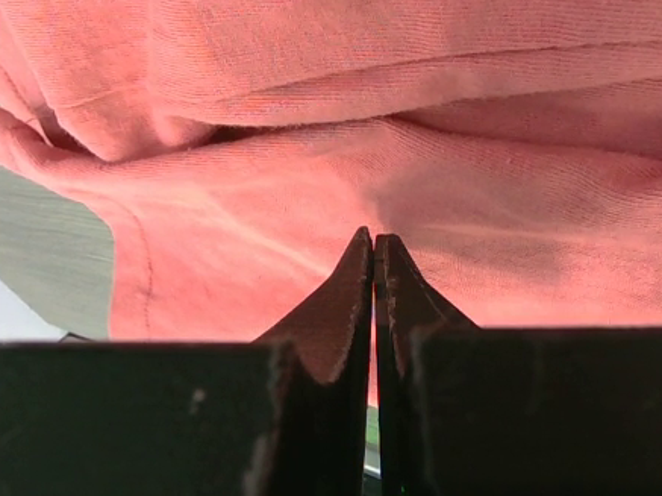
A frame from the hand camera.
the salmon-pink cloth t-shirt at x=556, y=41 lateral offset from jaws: Right 2.9 centimetres.
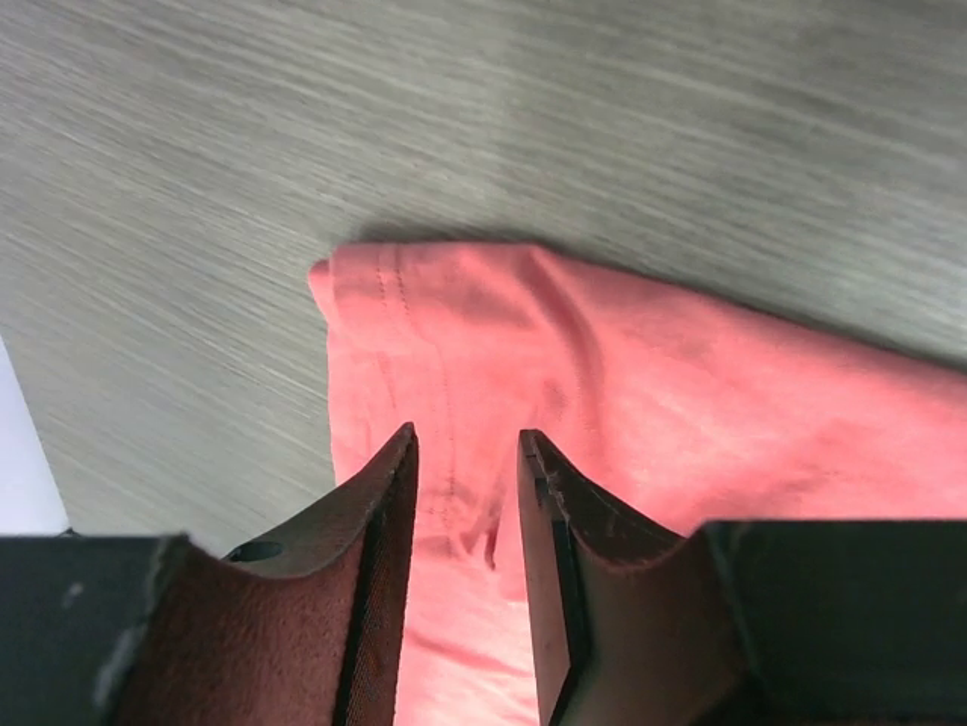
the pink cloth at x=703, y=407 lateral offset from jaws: Right 6.6 centimetres.
